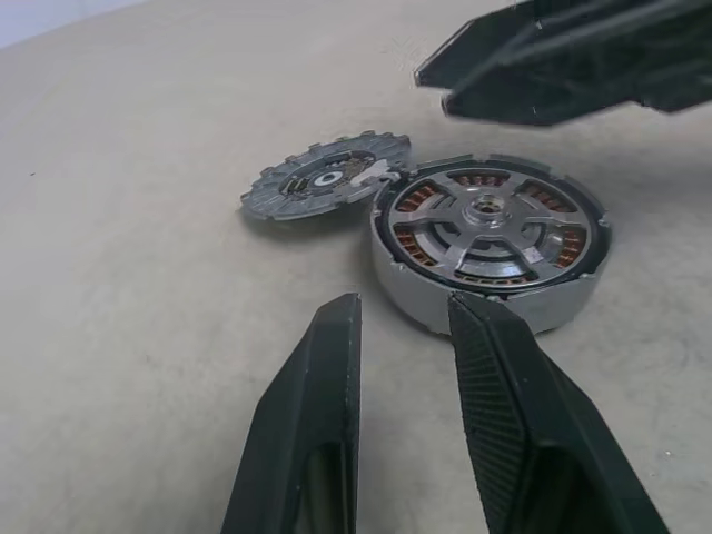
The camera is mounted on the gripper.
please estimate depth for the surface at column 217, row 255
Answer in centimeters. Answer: 20.3 centimeters
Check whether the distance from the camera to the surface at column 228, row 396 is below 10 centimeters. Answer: no
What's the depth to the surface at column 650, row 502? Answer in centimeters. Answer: 5.4 centimeters
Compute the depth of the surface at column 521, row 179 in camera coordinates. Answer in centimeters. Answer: 18.2 centimeters
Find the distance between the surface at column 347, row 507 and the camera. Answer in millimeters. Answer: 64 millimeters
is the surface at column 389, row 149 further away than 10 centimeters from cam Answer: yes
